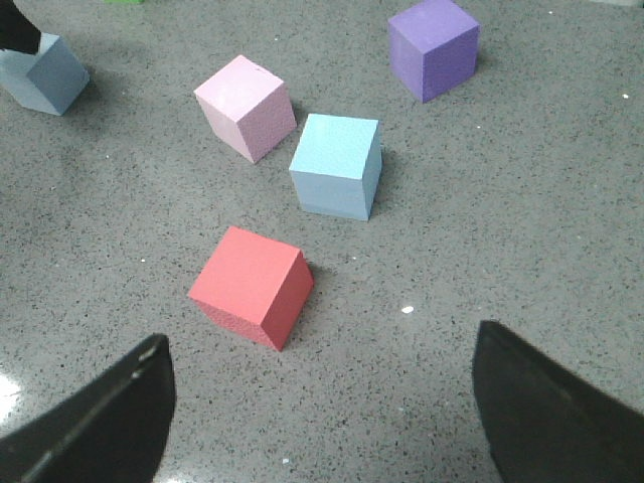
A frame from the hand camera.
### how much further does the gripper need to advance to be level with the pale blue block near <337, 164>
Roughly 0.280 metres.

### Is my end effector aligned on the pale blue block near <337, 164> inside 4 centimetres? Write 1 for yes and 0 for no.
1

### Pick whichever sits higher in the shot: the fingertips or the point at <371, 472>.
The fingertips.

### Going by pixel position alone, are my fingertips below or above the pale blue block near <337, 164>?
Below.

